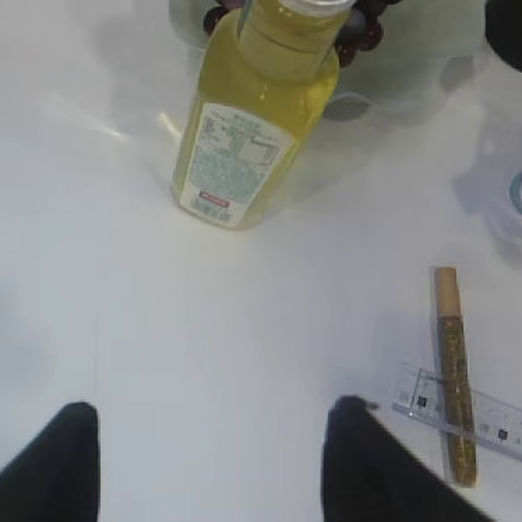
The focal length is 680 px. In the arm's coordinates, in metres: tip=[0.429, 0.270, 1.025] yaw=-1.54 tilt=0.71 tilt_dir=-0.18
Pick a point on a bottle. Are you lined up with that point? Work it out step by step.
Bottle: at (270, 74)
Spot straight below the gripper: (118, 478)
Offset right in the picture ~ 0.047 m
Offset up in the picture ~ 0.163 m
Picture right, in the arm's axes = (cos(yaw), sin(yaw)) = (cos(-1.54), sin(-1.54)) = (0.031, -1.000)
Picture up, in the arm's axes = (-sin(yaw), cos(yaw)) = (1.000, 0.031)
Move = offset right * picture right + offset up * picture up = 0.047 * (0.031, -1.000) + 0.163 * (1.000, 0.031) = (0.164, -0.042) m
Goal = tip + move = (0.429, 0.270) + (0.164, -0.042) = (0.593, 0.228) m
Distance to move = sqrt(0.164**2 + (-0.042)**2) = 0.169 m
Lined up (within 0.02 m)? 0.169 >= 0.02, so no
